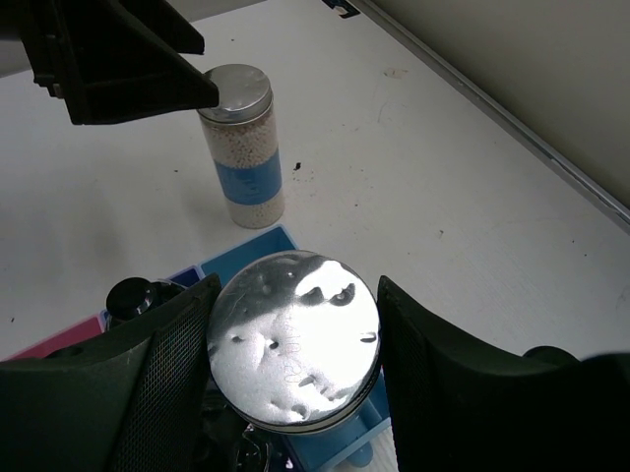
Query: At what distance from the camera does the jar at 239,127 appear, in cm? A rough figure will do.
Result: 28 centimetres.
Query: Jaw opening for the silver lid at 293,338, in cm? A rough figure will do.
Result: 5 centimetres.
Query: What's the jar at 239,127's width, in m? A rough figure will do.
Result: 0.05 metres.
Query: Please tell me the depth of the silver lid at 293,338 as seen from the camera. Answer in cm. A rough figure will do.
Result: 12 centimetres.
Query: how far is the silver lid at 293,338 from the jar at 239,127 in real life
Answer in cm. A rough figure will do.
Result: 21 centimetres.
